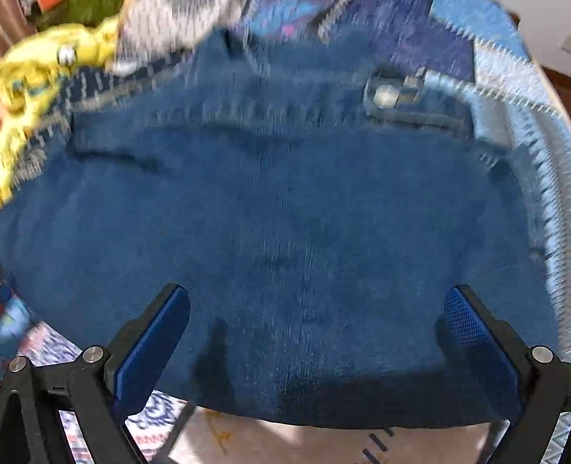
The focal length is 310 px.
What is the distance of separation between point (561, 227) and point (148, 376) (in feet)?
0.86

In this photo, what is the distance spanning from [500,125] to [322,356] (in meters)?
0.27

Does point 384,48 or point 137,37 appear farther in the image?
point 137,37

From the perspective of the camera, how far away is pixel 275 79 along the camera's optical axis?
0.728 feet

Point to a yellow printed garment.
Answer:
(23,112)

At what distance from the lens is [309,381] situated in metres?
0.14

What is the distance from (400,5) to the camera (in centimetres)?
33.8

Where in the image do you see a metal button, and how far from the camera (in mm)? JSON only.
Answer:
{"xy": [383, 95], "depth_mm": 199}

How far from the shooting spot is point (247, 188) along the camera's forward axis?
20.1cm

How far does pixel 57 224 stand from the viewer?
0.701 feet

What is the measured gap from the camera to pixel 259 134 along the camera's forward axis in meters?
0.21

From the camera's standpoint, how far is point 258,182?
0.20 meters

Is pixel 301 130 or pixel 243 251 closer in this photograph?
pixel 243 251

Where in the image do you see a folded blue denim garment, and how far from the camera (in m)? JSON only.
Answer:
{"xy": [274, 223], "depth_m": 0.188}

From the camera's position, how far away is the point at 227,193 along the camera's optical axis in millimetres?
201

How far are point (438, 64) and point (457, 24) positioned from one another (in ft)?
0.46

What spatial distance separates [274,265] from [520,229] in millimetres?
162

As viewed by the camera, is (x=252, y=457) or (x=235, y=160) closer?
(x=252, y=457)

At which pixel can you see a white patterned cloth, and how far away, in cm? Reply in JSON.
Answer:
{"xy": [184, 6], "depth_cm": 41.7}

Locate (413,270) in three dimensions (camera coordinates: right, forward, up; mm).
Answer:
(70, 162, -22)

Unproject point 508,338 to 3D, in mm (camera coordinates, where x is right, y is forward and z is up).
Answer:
(62, 68, -33)
